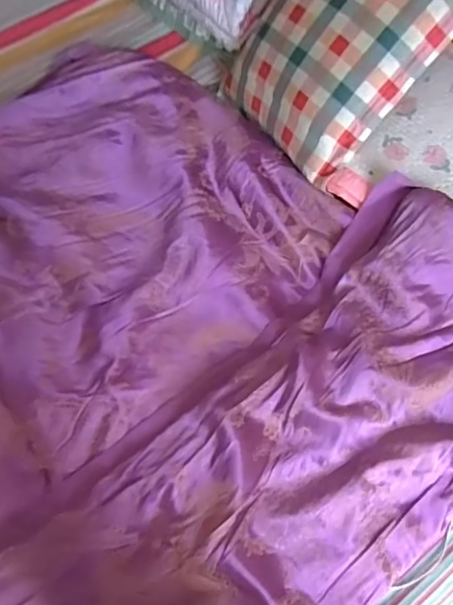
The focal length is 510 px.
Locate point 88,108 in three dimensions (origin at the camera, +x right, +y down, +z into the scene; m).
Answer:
(-0.293, -0.414, 1.188)

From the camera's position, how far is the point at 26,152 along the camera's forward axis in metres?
1.173

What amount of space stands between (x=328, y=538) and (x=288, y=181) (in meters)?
0.657

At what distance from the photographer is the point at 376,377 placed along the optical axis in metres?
0.797

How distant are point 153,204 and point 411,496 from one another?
71.9 centimetres

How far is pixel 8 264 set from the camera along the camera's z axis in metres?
1.013

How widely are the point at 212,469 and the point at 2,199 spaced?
67.1 cm

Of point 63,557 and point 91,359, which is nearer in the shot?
point 63,557

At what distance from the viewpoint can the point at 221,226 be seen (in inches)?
39.79

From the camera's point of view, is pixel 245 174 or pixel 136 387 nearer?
pixel 136 387

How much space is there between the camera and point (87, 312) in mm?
969

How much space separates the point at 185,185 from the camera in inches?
40.78

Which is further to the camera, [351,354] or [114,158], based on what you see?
[114,158]

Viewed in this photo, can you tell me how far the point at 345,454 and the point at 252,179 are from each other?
545 millimetres

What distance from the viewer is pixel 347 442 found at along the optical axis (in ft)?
2.586

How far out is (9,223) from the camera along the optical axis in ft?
3.402

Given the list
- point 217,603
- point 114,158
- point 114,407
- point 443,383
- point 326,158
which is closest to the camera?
point 217,603

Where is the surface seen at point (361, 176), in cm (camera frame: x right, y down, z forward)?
(25.3, -23.1, 95.8)

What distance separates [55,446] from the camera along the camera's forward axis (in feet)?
2.777

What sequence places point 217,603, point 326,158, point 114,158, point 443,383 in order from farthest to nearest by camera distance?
point 114,158
point 326,158
point 443,383
point 217,603

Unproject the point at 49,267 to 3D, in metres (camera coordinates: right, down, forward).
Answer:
(-0.328, -0.061, 1.009)

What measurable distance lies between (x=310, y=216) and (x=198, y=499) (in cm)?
55.6

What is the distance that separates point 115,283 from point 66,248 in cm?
11.7
